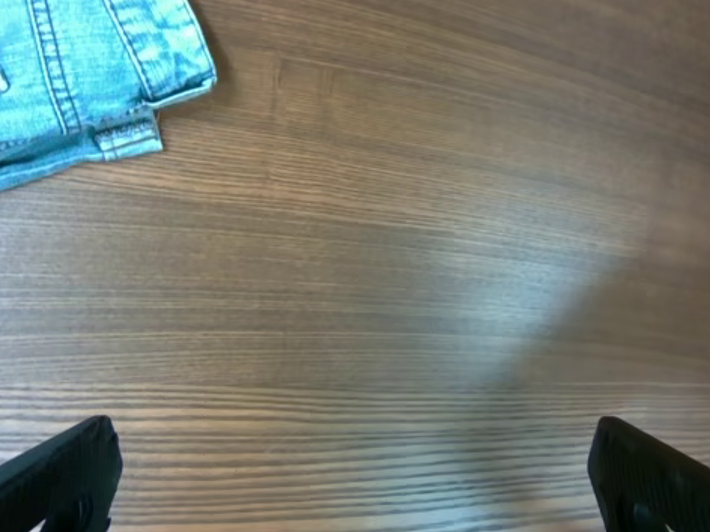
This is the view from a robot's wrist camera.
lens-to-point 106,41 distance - 24 centimeters.
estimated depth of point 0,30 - 24 centimeters.
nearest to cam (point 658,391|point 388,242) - Point 388,242.
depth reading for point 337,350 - 35 centimeters.
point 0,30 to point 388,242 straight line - 25 centimeters.
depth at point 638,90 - 44 centimeters.
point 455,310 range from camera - 38 centimeters.
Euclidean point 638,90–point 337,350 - 36 centimeters.
